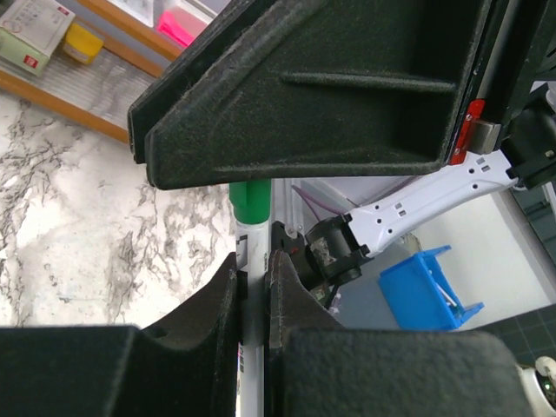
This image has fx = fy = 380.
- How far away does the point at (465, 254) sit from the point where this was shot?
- Roughly 2465 mm.
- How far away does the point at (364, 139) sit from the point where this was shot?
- Roughly 109 mm.
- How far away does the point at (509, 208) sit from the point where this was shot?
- Roughly 2425 mm.
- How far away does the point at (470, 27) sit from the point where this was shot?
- Roughly 94 mm.
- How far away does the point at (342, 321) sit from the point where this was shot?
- Roughly 632 mm.
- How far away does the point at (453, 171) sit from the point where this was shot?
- Roughly 446 mm.
